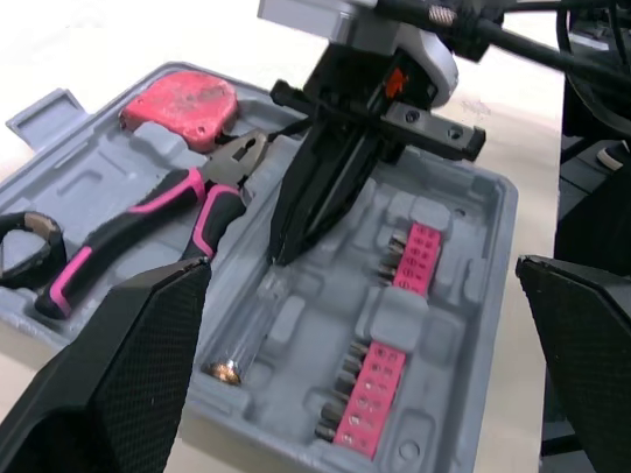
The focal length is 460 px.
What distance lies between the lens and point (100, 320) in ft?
0.225

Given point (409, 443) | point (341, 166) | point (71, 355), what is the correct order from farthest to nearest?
point (341, 166) → point (409, 443) → point (71, 355)

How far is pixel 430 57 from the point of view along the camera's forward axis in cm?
18.9

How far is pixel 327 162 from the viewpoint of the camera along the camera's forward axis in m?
0.210

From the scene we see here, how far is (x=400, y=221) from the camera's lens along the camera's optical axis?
0.245 meters

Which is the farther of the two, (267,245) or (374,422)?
(267,245)

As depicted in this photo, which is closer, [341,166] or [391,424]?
[391,424]

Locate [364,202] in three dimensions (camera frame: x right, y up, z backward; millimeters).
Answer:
(27, 19, -251)

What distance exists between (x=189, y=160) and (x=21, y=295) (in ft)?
0.355

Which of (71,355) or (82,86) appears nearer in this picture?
(71,355)

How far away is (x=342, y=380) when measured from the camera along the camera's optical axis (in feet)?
0.618

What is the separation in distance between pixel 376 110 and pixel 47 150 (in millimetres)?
177

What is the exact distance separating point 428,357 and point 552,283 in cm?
11.9

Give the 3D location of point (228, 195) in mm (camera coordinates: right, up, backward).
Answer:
(-46, 21, -240)

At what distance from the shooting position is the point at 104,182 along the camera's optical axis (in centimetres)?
24.6

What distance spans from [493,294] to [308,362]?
0.096 metres

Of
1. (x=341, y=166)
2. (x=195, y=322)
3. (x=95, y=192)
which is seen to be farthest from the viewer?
(x=95, y=192)

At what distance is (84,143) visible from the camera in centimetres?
25.9

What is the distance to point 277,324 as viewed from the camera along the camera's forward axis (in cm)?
20.2

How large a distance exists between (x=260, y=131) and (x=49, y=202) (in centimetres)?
12.1

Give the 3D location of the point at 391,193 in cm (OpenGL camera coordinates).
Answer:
(4.3, 2.4, -26.3)

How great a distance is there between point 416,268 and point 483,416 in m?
0.072

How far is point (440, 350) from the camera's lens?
20.1cm
